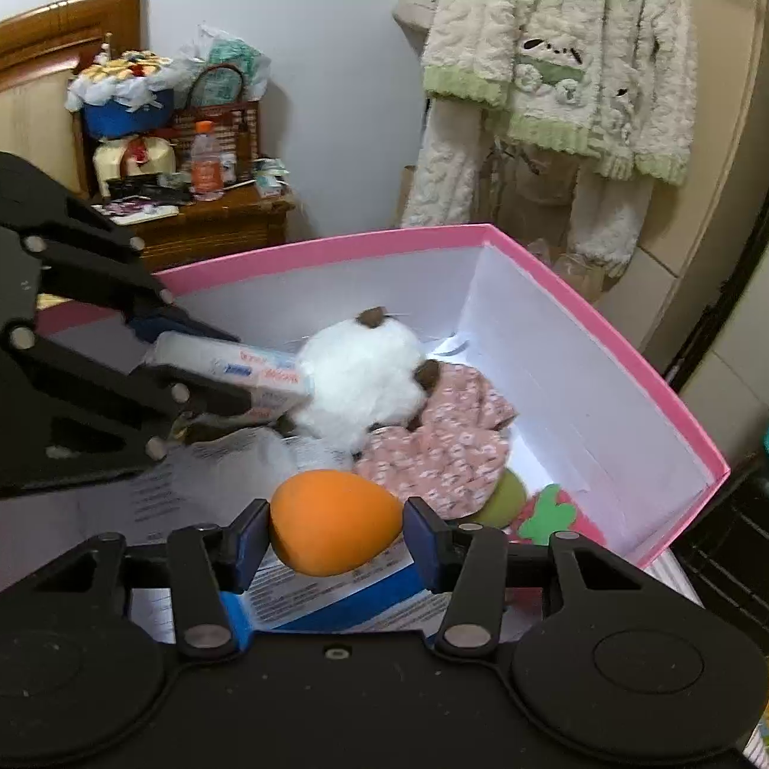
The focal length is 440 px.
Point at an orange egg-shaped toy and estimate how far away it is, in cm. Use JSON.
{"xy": [330, 519], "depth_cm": 13.4}
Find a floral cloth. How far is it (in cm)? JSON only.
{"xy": [452, 460], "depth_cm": 19.8}
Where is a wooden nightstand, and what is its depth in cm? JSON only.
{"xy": [239, 222], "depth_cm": 84.6}
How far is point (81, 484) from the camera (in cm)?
11.1
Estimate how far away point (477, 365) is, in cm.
30.8
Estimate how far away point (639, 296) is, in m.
0.881
